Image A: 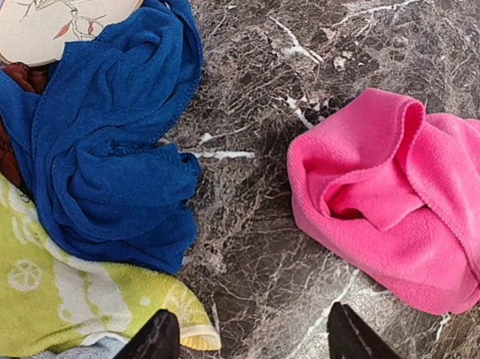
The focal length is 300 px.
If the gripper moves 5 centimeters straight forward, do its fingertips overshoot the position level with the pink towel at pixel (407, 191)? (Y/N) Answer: N
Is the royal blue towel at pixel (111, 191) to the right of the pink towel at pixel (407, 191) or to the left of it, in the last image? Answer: Left
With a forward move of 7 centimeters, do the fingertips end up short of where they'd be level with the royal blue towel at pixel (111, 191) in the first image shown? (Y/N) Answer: Y
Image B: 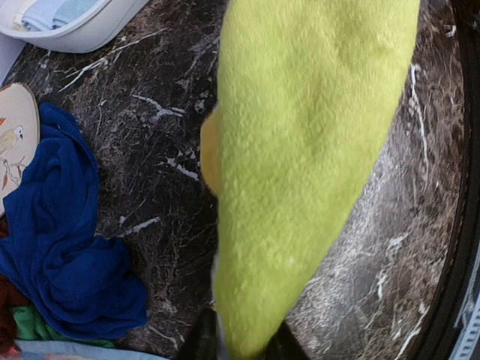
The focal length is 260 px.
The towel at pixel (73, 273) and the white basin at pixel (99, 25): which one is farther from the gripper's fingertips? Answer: The white basin
